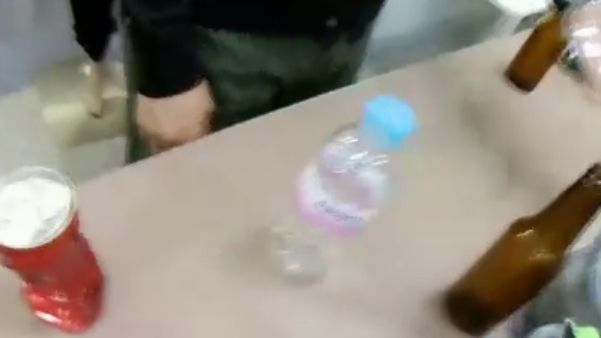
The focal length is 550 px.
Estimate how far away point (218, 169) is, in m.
0.477
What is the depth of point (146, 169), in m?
0.451
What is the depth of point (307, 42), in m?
0.653
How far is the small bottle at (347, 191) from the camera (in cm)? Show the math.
True size ≈ 5.5 cm
Edges: (311, 162), (375, 214)
Size in pixels = √((375 − 311)² + (214 − 162)²) = 82 px
Distance = focal length × true size ÷ size in pixels = 550 × 5.5 ÷ 82 = 36.9 cm
